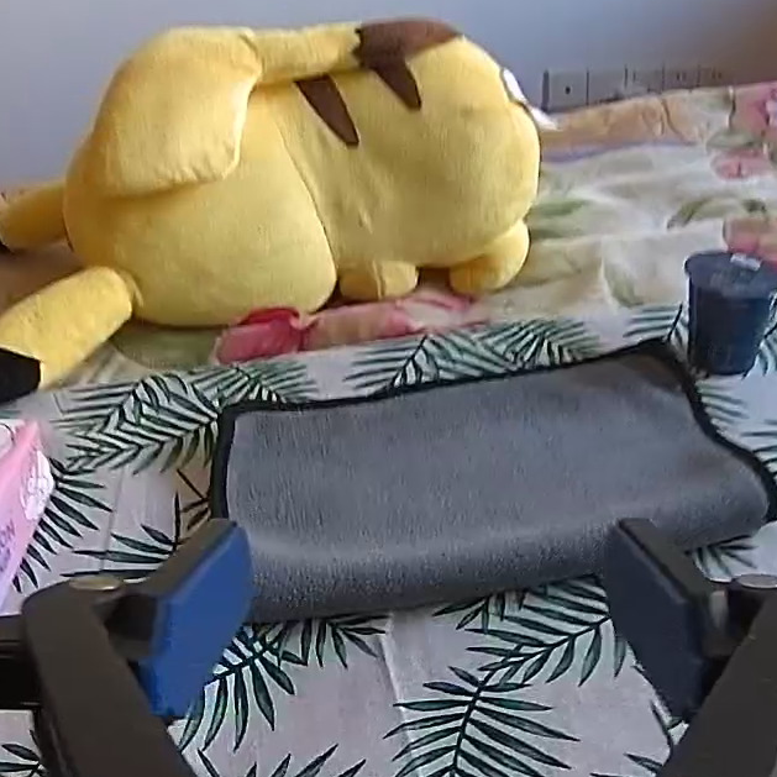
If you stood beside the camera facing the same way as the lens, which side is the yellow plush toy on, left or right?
left
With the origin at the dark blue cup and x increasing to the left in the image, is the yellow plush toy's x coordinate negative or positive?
positive
